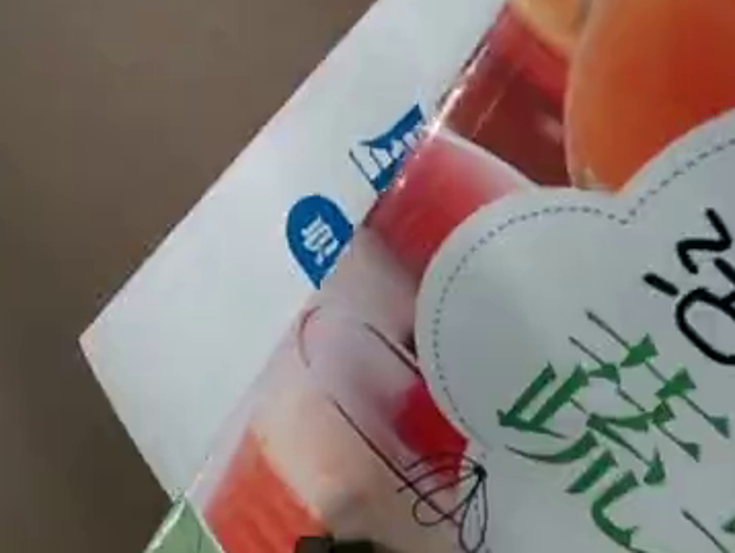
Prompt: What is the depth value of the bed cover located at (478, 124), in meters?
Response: not visible

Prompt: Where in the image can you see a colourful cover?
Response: (717, 311)

